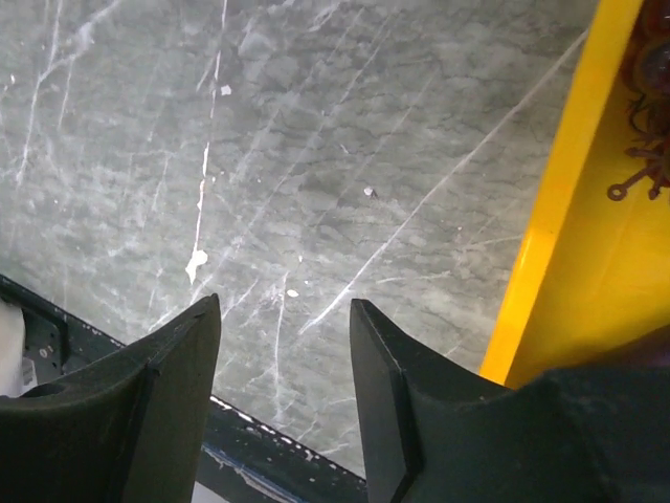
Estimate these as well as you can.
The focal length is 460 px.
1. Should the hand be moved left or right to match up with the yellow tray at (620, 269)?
Right
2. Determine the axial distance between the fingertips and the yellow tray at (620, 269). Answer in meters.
0.056 meters
